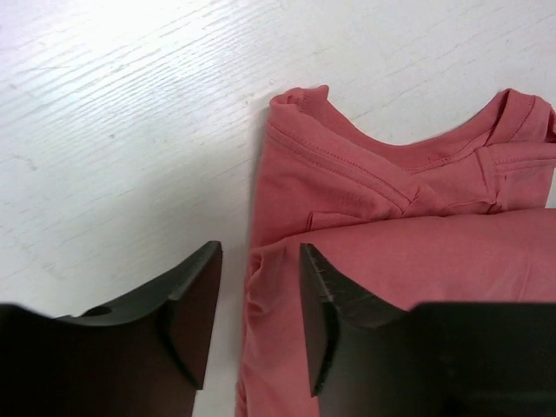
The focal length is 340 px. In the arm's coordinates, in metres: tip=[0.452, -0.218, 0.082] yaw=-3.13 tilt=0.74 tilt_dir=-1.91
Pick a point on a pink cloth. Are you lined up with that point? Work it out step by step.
Pink cloth: at (327, 178)
Going straight down, the gripper lands at: (231, 218)
Error right in the image ≈ 0.052 m
Error up in the image ≈ 0.025 m
Image right, in the arm's axes = (cos(yaw), sin(yaw)) = (cos(-3.13), sin(-3.13)) = (-1.000, -0.012)
Image up, in the arm's axes = (-sin(yaw), cos(yaw)) = (0.012, -1.000)
Move = error right · image right + error up · image up = 0.052 · (-1.000, -0.012) + 0.025 · (0.012, -1.000) = (-0.052, -0.026) m
New position = tip + move = (0.452, -0.218) + (-0.052, -0.026) = (0.400, -0.244) m
Length of the move = √((-0.052)² + (-0.026)²) = 0.058 m
Lined up (within 0.02 m)? 0.058 ≥ 0.02, so no
